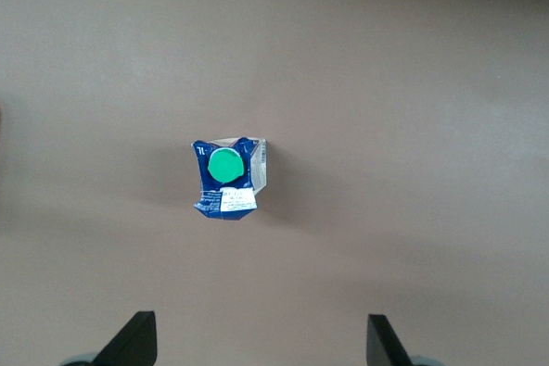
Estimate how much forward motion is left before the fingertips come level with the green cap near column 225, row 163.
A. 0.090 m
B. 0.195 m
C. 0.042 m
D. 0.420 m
B
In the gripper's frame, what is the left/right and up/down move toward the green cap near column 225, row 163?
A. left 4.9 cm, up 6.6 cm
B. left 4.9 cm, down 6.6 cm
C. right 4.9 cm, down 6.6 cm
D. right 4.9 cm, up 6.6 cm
A
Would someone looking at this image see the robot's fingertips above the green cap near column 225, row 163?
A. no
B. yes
A
